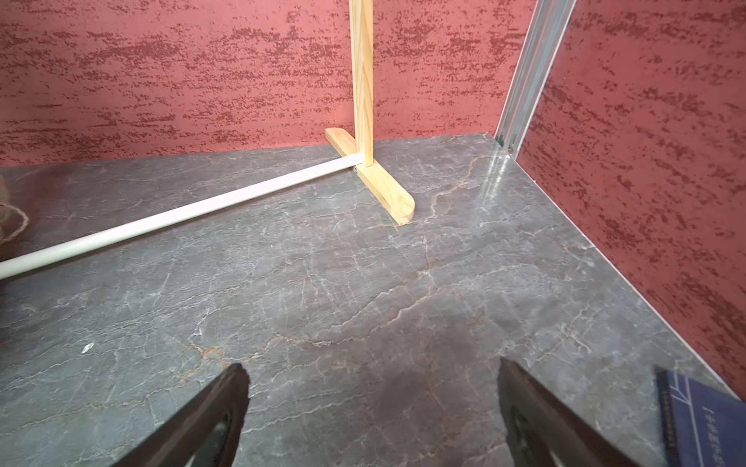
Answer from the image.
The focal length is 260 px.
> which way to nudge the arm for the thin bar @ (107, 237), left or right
left
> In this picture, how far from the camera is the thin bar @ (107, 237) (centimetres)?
25.1 cm
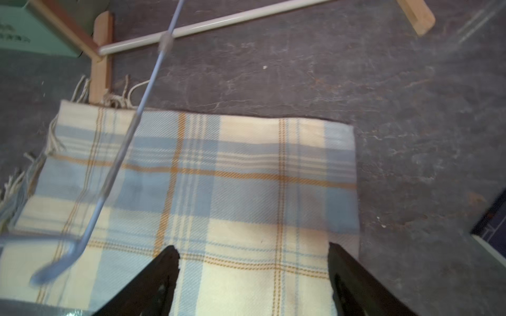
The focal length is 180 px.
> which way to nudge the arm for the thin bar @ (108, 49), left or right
left
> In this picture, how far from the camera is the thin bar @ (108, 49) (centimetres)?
32.8 cm
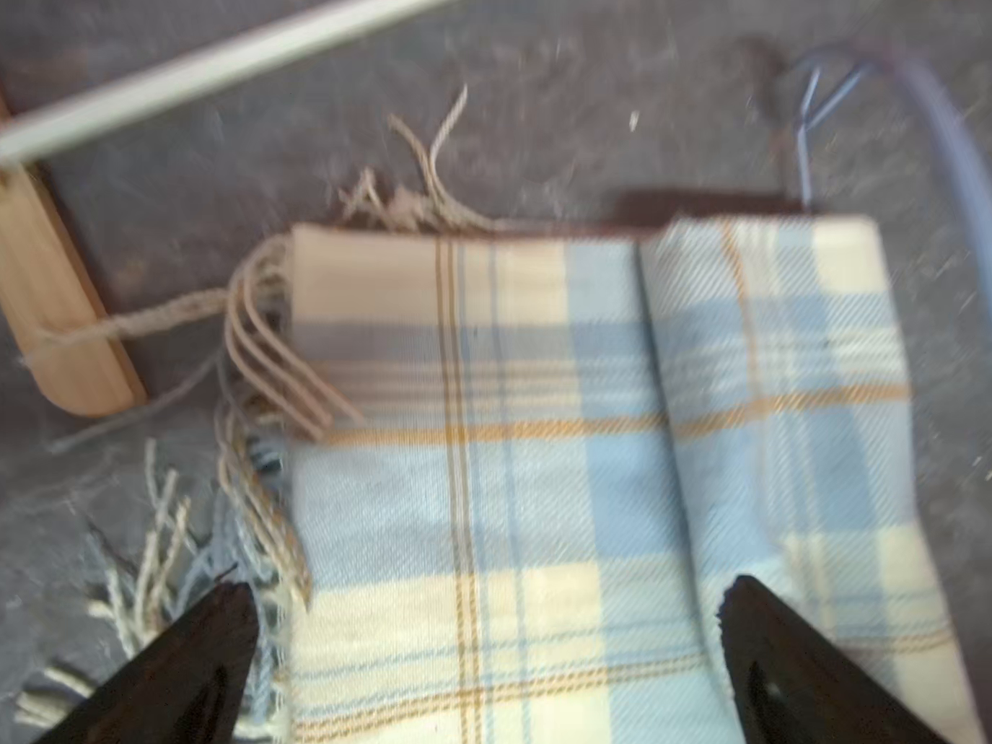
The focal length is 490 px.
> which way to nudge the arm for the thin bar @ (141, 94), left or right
left
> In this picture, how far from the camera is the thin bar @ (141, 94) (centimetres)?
21.4 cm
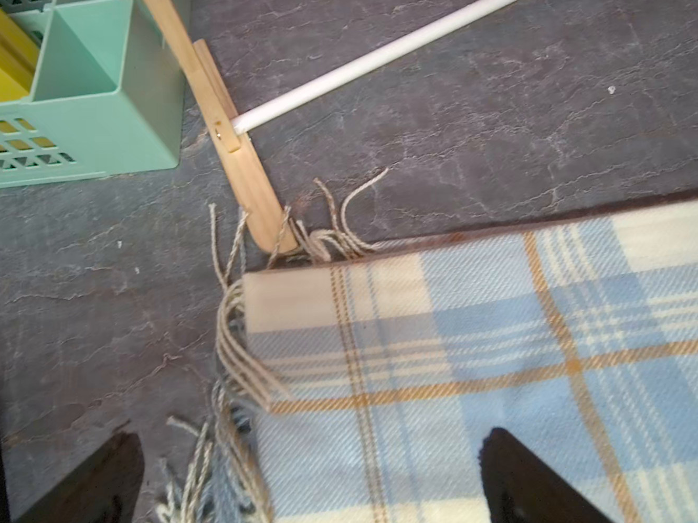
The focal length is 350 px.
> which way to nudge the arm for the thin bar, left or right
right
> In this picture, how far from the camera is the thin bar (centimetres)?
29.9 cm
